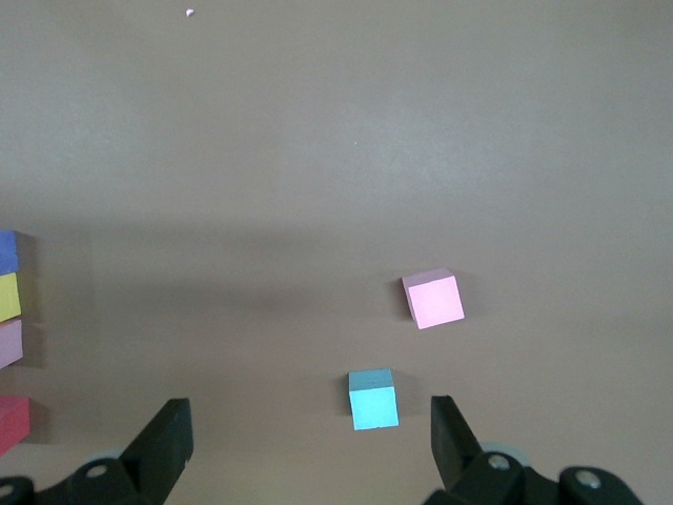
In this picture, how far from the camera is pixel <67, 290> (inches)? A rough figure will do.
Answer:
Around 23 inches
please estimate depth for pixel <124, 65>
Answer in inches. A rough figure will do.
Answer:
Around 21 inches
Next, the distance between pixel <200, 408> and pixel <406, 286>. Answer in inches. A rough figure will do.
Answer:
Around 14 inches
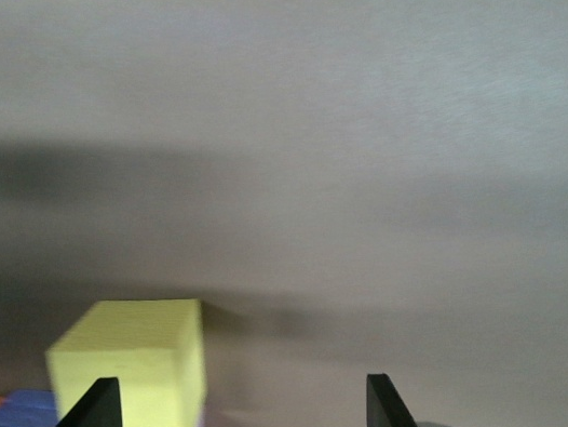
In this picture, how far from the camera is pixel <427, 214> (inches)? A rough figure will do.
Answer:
Around 9 inches
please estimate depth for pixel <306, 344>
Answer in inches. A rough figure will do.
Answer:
Around 10 inches
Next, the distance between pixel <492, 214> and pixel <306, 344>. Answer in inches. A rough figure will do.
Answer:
Around 5 inches
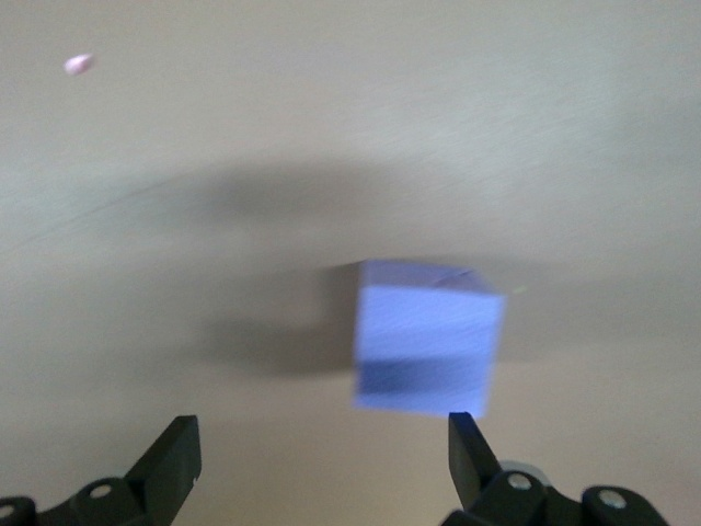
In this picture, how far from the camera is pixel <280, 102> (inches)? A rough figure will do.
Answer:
Around 9 inches
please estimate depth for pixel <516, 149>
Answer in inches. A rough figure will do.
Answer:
Around 9 inches
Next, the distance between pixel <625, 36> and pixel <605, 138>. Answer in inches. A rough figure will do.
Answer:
Around 2 inches
